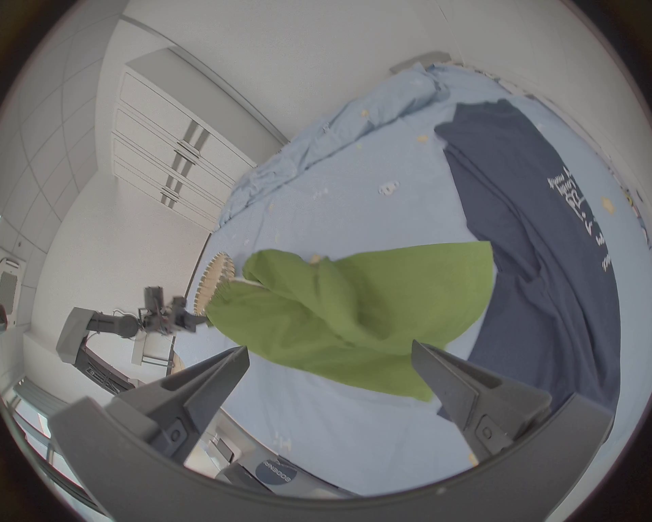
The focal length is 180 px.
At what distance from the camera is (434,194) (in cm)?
28.9

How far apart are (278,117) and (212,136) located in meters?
0.65

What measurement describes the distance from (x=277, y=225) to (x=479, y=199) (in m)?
0.57

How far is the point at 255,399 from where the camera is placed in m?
0.33

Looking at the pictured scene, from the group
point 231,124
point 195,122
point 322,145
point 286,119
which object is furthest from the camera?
point 286,119

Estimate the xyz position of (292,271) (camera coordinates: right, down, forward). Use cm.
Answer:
(-5.5, 1.6, 29.0)

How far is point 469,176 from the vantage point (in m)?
0.25

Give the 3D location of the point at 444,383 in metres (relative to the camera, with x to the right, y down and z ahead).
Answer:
(0.050, 0.051, 0.055)

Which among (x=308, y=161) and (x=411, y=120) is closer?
(x=411, y=120)

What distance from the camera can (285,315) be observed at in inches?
12.29

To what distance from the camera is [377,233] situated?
332mm

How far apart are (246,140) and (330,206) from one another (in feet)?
4.34

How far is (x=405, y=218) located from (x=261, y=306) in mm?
329

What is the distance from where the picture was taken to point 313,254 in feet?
1.37

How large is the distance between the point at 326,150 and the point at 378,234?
1.567 feet

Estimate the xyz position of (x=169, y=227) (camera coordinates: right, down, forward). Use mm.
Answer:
(-2253, -488, 2003)

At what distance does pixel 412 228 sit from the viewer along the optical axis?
291 millimetres

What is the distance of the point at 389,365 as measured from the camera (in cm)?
21.2

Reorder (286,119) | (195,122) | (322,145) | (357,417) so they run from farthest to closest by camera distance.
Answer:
(286,119) > (195,122) > (322,145) > (357,417)

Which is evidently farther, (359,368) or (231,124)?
(231,124)

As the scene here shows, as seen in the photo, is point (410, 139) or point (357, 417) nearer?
point (357, 417)

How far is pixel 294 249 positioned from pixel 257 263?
13.6 cm

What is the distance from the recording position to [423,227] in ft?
0.91
